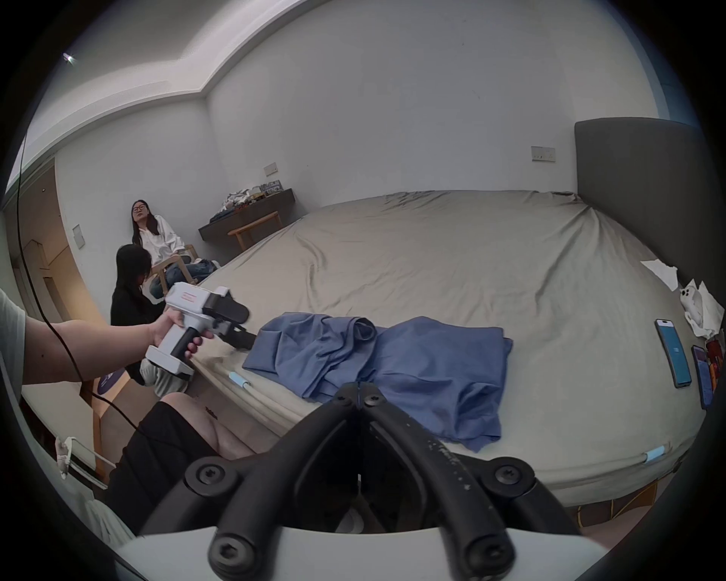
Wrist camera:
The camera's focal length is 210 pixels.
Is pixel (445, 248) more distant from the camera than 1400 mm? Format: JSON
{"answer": false}
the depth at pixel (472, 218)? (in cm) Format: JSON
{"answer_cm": 75.3}
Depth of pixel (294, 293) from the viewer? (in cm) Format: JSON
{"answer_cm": 56.1}
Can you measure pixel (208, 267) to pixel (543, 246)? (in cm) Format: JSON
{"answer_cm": 199.4}
